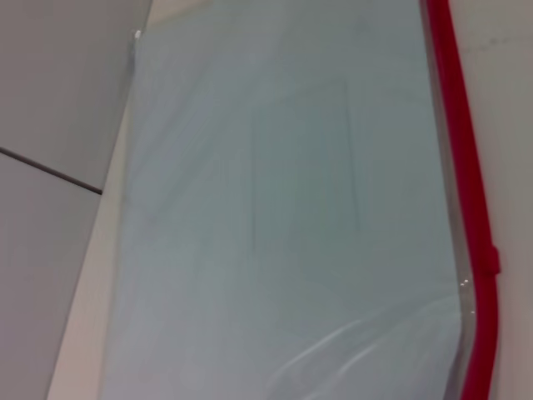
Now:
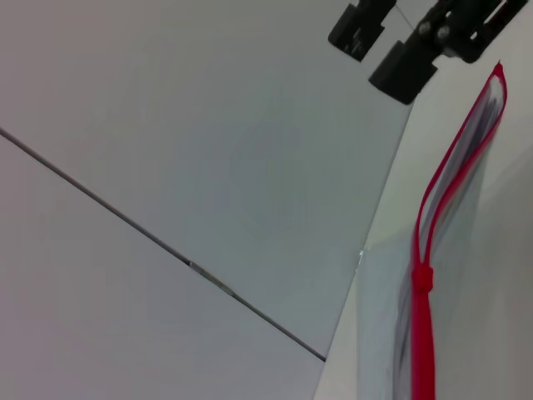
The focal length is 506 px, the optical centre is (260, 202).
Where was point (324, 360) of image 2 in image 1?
[100, 193]
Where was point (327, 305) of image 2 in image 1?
[99, 131]
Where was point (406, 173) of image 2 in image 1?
out of view
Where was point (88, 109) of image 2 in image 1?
out of view
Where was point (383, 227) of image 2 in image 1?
[161, 30]
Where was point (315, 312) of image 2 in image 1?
[82, 141]
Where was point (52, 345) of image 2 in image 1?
out of view
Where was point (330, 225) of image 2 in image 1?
[88, 28]
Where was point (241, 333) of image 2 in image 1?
out of view
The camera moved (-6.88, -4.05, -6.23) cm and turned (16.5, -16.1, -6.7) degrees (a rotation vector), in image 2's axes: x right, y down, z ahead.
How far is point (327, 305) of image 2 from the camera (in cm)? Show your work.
In image 1: (99, 131)
Lens distortion: small
Corrected for the turn = (99, 131) rotated by (-16.5, 16.1, 6.7) degrees = (248, 269)
Disparity in x = 248 − 327 = -79 px
Pixels from centre = 248 − 260 = -12 px
Depth = (focal length × move right − pixels from centre × move ahead) ÷ disparity = (506 × (-6.88) − (-12) × (-6.23)) ÷ (-79) = (-3481.28 − 74.76) ÷ (-79) = -3556.04 ÷ (-79) = 45.0 cm
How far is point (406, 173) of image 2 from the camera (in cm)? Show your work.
In image 1: out of view, so can't triangulate
Depth by eye ≈ 51.2 cm
